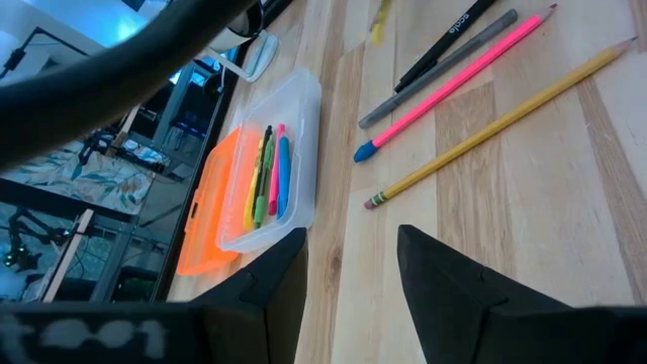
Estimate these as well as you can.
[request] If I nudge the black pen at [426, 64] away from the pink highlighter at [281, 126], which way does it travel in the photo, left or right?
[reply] Right
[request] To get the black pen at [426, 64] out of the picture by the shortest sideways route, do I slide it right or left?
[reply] Right
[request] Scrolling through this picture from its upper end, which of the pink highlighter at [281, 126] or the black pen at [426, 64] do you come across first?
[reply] The black pen
